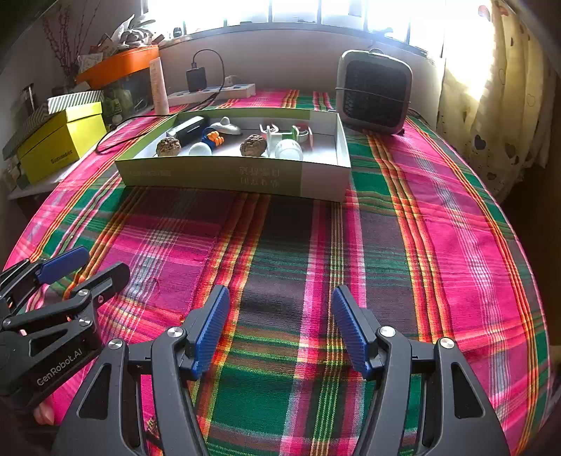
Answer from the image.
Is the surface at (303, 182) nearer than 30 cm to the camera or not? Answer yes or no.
Yes
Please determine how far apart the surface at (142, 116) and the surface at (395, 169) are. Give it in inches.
Around 22.5 in
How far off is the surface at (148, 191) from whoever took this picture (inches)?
Around 7.6 in
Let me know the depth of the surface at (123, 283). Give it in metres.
Around 0.123 m
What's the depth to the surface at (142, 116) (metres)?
Around 0.414 m
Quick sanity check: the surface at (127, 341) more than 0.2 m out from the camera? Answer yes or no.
No
